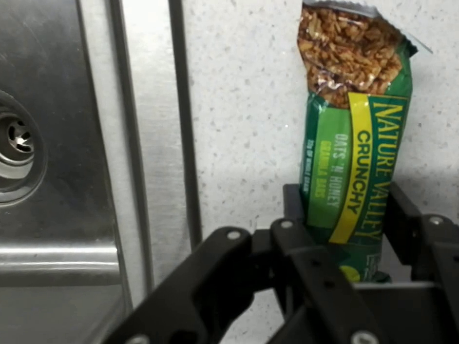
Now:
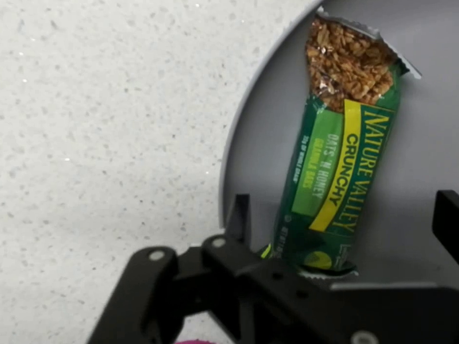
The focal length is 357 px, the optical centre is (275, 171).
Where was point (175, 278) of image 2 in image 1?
on the gripper
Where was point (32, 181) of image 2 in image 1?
hidden
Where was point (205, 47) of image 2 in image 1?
[452, 50]
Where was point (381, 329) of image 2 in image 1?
on the gripper
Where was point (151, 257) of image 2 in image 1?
on the gripper
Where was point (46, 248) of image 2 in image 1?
hidden
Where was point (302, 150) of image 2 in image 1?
moved
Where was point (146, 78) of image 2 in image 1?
hidden
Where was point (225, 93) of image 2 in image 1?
out of view
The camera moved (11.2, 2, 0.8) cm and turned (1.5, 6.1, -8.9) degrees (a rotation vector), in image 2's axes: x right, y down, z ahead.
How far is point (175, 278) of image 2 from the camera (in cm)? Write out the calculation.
Same point in image 1: it moves with the camera, so can't triangulate
Depth ~ 10.9 cm
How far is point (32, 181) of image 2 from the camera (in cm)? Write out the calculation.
Same point in image 1: hidden, so can't triangulate
Depth ~ 19.4 cm
